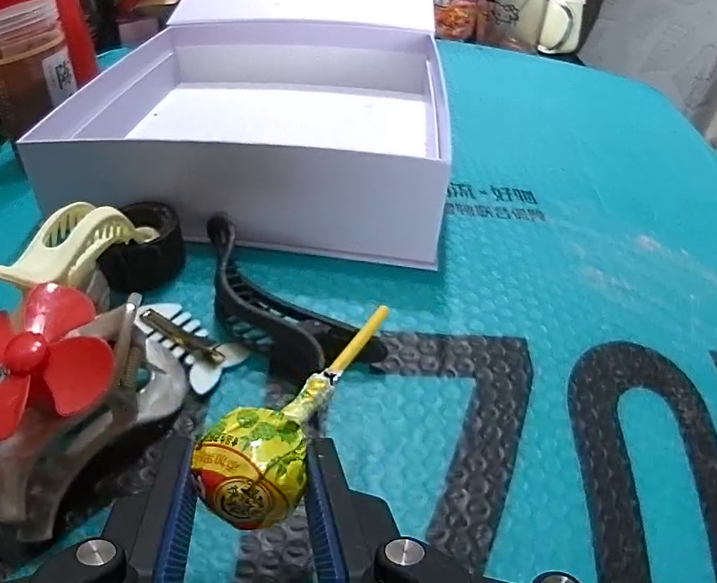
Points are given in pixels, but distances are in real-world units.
- distance between point (63, 234) and point (535, 460): 7.7 inches
- point (80, 43) distance to camera: 14.7 inches
- point (246, 454) → point (54, 358) length: 2.7 inches
- point (54, 358) distance from lens: 5.0 inches
